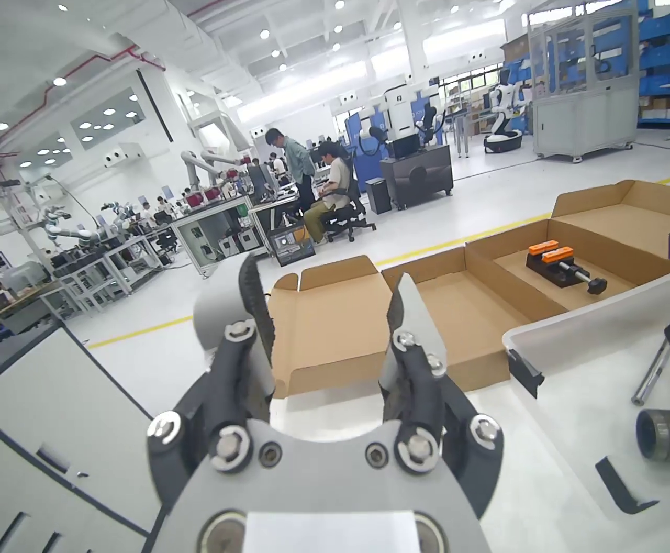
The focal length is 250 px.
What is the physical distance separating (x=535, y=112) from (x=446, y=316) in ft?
15.650

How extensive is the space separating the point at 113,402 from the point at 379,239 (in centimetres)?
274.2

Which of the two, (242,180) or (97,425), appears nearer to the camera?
(97,425)

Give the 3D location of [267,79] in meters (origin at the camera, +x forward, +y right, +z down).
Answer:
(6.513, -1.595, -5.423)

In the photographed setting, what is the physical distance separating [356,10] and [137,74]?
4.893m

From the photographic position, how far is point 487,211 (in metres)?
2.654

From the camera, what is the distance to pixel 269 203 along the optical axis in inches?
119.47

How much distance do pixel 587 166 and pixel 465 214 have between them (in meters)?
1.833

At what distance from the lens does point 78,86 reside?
15.232ft

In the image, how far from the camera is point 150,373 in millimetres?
1868

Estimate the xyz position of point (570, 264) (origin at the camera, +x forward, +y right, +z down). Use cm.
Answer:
(48.1, 49.8, -3.2)

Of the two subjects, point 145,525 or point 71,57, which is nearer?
point 145,525

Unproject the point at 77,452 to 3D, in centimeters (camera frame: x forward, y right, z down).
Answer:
(74.7, -82.7, 57.3)

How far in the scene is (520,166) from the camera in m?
3.557

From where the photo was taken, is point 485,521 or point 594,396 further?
point 594,396

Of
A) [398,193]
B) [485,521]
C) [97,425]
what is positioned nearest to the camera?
[485,521]

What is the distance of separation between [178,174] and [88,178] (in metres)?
2.269

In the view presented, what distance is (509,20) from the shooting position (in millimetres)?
4988

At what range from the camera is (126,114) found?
208.85 inches

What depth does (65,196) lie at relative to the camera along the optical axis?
5608mm

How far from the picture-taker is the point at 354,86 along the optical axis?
21.719ft

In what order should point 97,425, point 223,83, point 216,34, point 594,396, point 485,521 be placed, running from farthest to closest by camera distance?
point 223,83
point 216,34
point 97,425
point 594,396
point 485,521

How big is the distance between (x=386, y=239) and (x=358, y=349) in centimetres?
269.5
